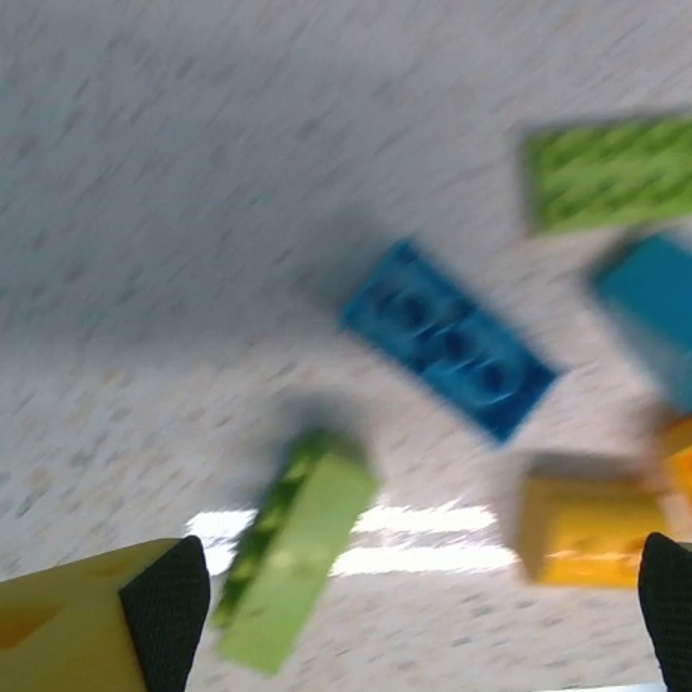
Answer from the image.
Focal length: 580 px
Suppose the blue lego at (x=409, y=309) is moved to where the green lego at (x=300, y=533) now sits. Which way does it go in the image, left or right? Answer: Left
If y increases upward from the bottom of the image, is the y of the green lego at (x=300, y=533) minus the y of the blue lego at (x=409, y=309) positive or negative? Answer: Negative
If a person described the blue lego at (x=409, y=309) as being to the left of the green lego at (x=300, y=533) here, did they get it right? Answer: No
